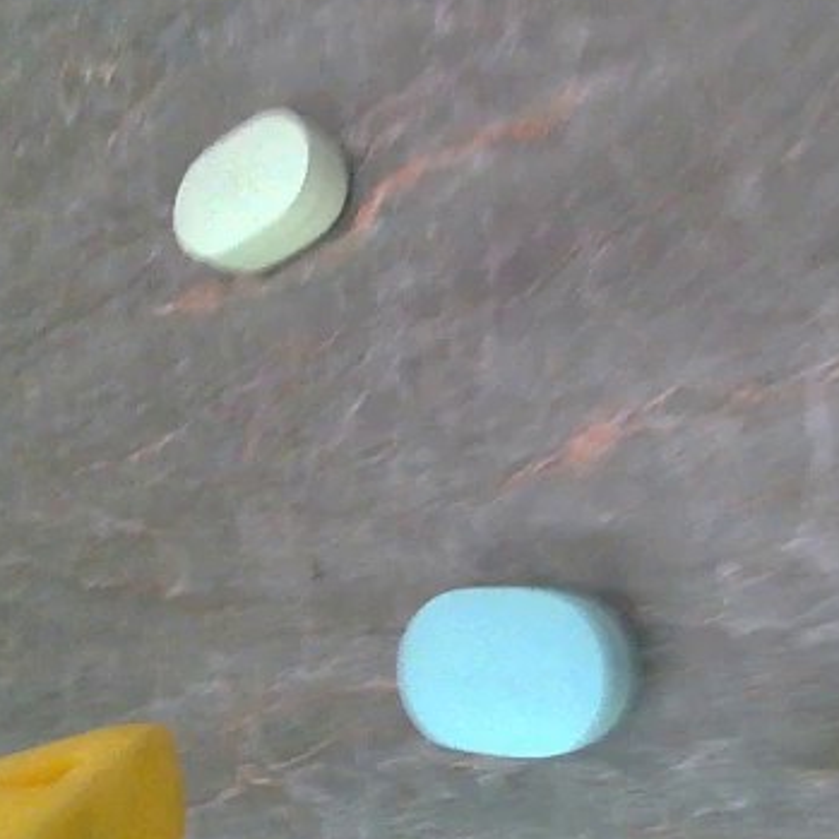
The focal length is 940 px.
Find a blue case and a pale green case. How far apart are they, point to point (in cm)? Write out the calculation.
Blue case: at (518, 671), depth ≈ 22.7 cm
Pale green case: at (260, 191), depth ≈ 29.5 cm
Gap in the image plane ≈ 15.7 cm
Depth gap = 29.5 - 22.7 = 6.8 cm
Distance = √(gap in the image plane² + depth gap²) = √(15.7² + 6.8²) = 17.1 cm
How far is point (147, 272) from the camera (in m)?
0.35
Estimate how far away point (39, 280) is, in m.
0.38
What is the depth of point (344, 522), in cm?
28.9
